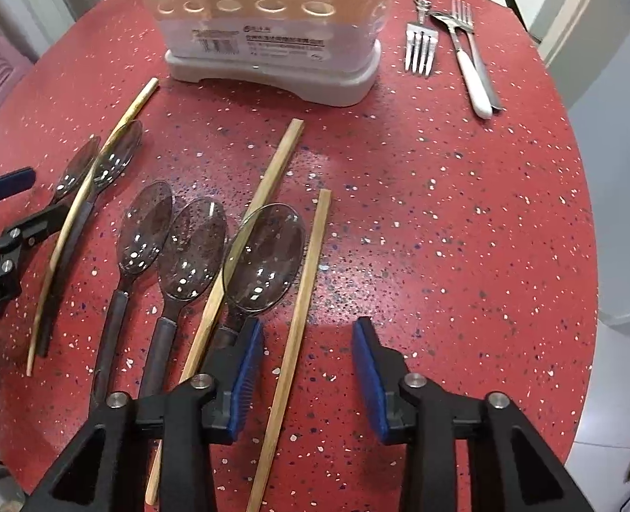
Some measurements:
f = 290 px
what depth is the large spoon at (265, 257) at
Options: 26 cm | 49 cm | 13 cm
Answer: 13 cm
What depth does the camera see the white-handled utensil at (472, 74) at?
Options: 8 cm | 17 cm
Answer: 17 cm
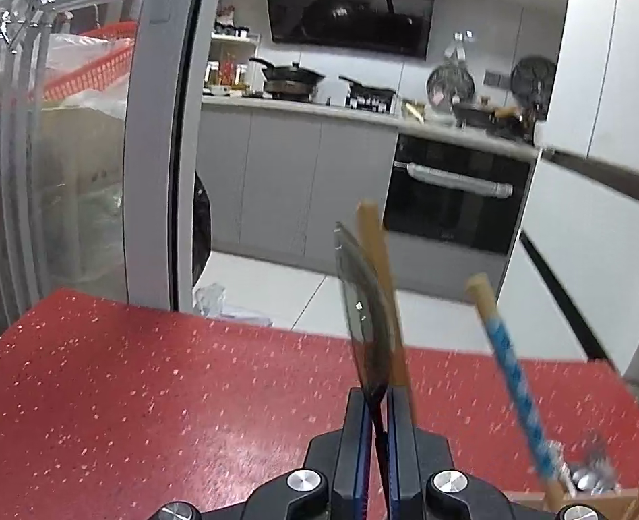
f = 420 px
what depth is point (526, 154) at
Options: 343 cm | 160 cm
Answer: 160 cm
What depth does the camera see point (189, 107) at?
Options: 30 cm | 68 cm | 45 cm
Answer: 45 cm
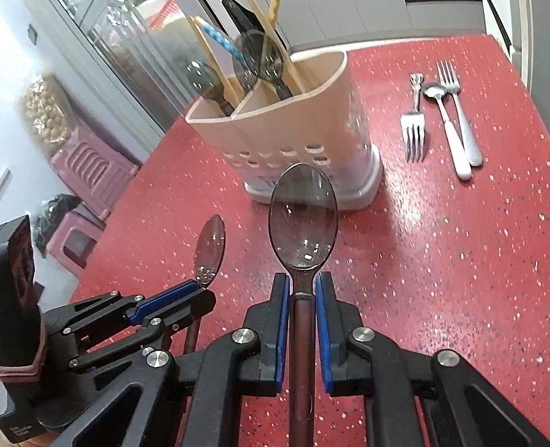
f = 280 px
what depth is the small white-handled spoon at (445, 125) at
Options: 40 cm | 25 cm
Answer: 25 cm
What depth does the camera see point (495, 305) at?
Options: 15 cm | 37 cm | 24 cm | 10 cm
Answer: 15 cm
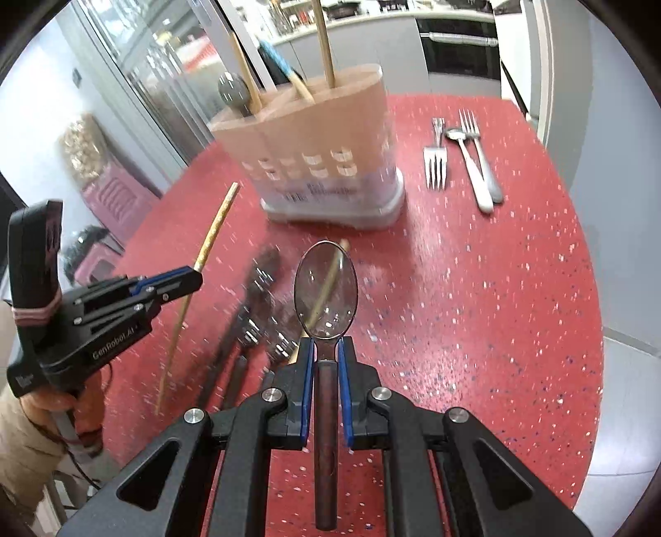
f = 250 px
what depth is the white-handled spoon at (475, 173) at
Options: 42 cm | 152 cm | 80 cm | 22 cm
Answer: 22 cm
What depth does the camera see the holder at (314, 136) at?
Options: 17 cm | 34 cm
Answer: 17 cm
